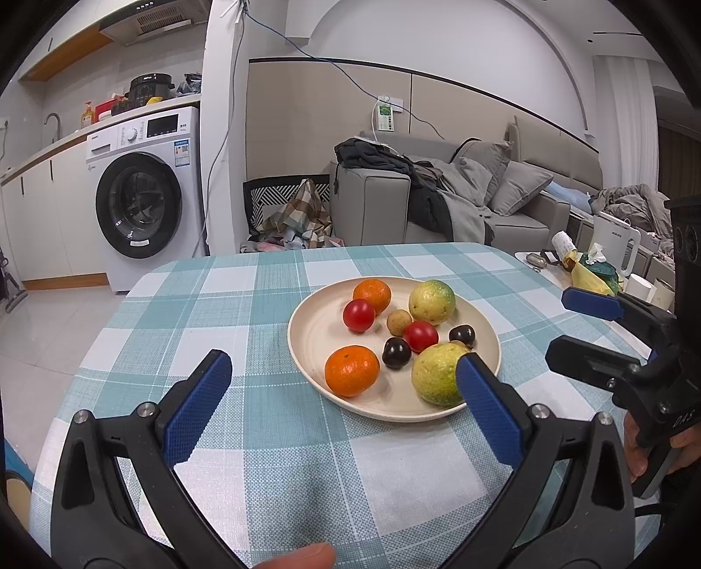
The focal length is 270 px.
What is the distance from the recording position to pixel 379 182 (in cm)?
90.5

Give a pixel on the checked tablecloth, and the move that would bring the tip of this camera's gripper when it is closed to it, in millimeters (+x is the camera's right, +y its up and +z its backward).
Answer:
(281,447), offset (-42, -83, -22)

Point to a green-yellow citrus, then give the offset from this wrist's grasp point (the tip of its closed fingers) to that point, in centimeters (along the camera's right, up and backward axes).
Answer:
(432, 302), offset (8.7, 0.7, -11.9)

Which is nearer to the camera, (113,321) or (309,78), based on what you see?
(113,321)

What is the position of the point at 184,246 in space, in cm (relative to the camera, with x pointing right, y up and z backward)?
(-69.1, 12.1, -103.2)

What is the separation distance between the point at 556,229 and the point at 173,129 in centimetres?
200.8

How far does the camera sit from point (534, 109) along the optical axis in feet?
5.040

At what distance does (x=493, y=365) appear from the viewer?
0.191 m

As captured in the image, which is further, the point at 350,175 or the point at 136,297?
the point at 350,175

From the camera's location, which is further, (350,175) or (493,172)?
(493,172)

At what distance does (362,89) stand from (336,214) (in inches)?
32.02

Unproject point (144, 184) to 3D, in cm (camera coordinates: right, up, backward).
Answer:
(-98.7, 44.5, -102.3)

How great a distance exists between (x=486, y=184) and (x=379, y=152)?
2.071 ft

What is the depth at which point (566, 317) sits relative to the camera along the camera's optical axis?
284mm

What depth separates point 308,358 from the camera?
223 mm

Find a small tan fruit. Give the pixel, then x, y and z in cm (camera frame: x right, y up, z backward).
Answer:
[399,323], at (5.4, -4.7, -24.7)

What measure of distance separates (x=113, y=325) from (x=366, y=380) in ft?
1.003

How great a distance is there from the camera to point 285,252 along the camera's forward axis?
1.476 ft

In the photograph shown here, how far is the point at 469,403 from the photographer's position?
0.092m

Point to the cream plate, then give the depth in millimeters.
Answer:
(316,342), 248 millimeters

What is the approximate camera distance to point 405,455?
14.9 cm
